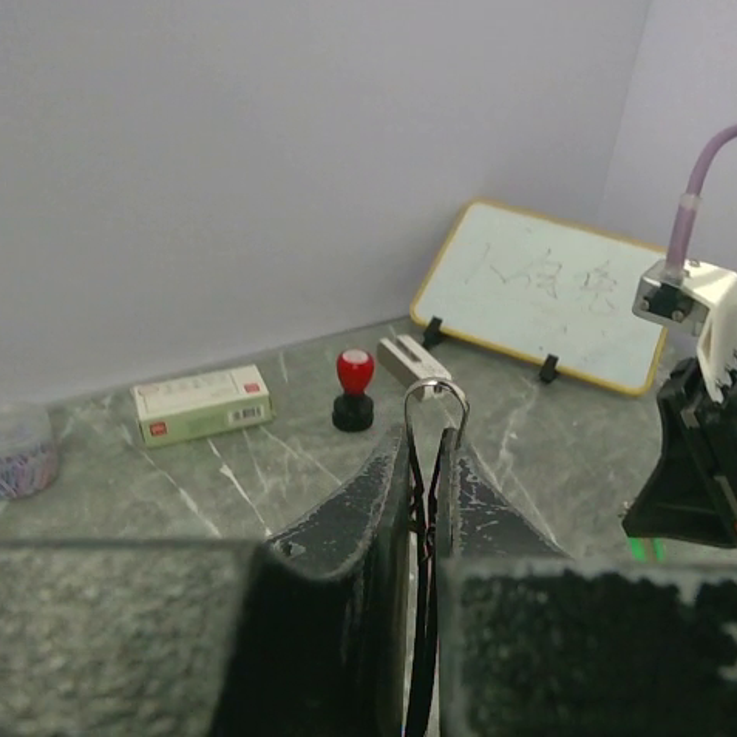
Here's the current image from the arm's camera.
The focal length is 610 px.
The whiteboard @ x=526, y=285 is approximately 28.9cm in width.
Side to side, the width of the green-and-white box @ x=200, y=405 is about 6.0cm.
The range from the camera to the green-and-white box @ x=200, y=405 is 53.6cm.
The distance between the lens and the whiteboard @ x=526, y=285 is 75.4cm.
In the real scene, the green-and-white box @ x=200, y=405 and the whiteboard @ x=526, y=285 are separated by 40.6cm, point to point.
